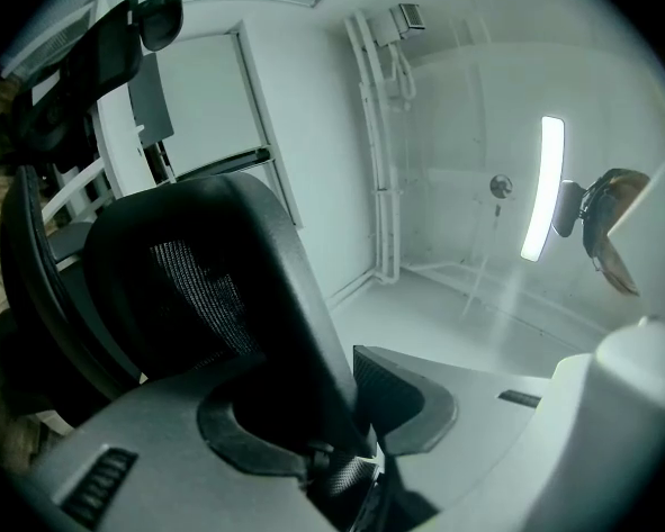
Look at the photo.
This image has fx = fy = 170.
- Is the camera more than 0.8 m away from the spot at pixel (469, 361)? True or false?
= true
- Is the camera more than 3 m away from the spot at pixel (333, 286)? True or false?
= false
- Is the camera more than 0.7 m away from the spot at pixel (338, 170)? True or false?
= true
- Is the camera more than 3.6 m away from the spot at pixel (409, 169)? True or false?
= false
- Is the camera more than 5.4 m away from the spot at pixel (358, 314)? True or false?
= false
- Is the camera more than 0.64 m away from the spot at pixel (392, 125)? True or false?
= true
